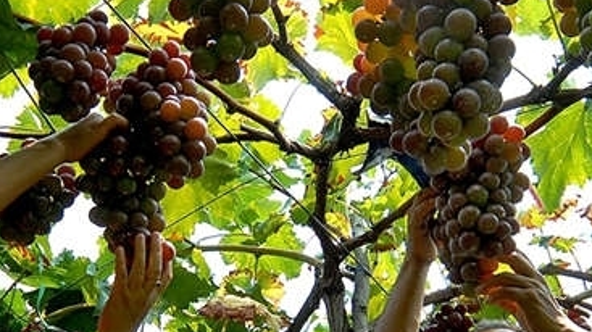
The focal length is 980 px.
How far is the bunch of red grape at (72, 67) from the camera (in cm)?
203.1
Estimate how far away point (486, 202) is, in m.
2.092
